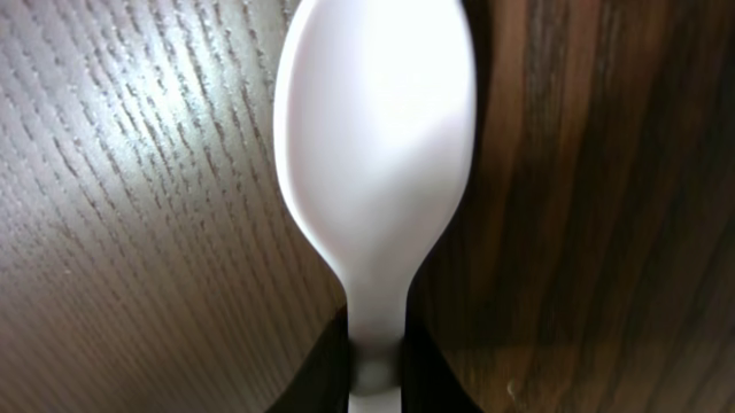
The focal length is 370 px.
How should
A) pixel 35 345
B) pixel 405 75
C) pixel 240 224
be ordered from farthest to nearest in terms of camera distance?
1. pixel 35 345
2. pixel 240 224
3. pixel 405 75

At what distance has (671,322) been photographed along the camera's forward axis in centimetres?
8.8

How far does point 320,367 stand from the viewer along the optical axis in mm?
67

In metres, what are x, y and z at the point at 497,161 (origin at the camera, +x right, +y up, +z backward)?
(0.024, 0.009, -0.070)

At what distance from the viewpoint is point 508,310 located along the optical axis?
8.9 centimetres

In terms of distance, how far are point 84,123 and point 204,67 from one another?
1.12 inches

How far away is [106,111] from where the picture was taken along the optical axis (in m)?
0.070

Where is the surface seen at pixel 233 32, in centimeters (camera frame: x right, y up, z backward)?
(-2.3, 2.9, -6.1)

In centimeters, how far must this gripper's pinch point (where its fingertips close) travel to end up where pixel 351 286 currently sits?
2.2

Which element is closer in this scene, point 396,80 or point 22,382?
point 396,80

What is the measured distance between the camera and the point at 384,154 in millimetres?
68

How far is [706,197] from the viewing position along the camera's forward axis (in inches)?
2.78

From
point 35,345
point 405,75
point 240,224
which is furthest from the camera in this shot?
point 35,345

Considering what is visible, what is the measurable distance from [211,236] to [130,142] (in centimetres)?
2.5

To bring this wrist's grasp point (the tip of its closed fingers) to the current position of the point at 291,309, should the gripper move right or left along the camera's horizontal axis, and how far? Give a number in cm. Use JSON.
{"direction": "left", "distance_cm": 1.9}

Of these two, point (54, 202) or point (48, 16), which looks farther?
point (54, 202)

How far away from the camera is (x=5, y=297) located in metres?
0.101

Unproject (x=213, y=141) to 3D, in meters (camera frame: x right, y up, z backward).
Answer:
(-0.030, 0.013, -0.072)

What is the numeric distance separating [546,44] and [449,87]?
0.016 meters

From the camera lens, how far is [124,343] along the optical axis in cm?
10.8

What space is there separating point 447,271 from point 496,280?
0.012 meters

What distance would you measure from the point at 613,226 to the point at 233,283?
86mm

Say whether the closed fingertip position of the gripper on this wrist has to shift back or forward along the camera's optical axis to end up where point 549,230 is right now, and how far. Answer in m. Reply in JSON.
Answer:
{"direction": "back", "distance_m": 0.018}

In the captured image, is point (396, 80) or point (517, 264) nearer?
point (396, 80)

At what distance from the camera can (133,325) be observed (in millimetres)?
103

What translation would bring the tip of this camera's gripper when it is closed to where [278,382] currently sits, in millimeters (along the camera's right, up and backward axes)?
(-27, -19, -17)

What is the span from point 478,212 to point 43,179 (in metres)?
0.093
